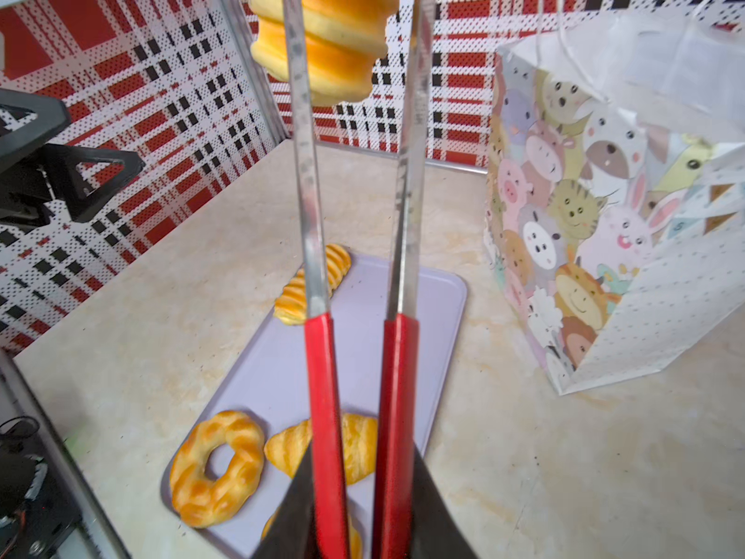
Question: To get the tray at (262, 389) to the doughnut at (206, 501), which way does it have to go in the frame: down or up?
Answer: down

Question: The gripper should line up with the doughnut; which way should it move sideways?
Answer: left

Question: Is the end effector's horizontal position to the left of the tray at (262, 389)? Reply YES or NO.
Answer: NO

